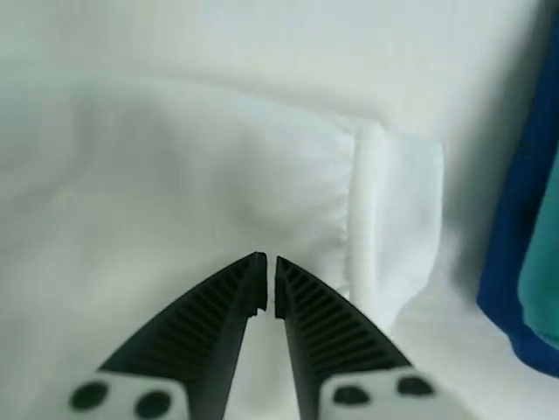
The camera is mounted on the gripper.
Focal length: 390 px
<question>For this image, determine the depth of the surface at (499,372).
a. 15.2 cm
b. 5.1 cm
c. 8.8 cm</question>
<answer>a</answer>
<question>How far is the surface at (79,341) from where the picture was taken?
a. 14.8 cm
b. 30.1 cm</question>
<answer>a</answer>
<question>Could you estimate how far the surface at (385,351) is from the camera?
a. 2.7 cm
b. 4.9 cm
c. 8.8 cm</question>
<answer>c</answer>
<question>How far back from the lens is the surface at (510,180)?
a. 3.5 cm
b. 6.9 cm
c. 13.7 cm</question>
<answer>c</answer>
